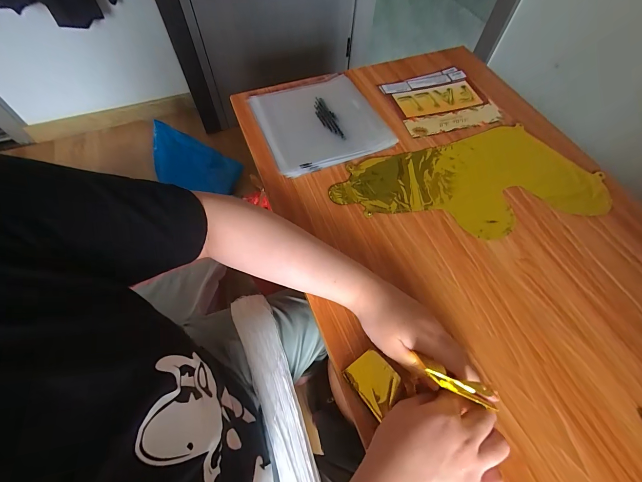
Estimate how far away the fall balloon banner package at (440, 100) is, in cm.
57.6
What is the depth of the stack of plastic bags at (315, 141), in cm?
53.4
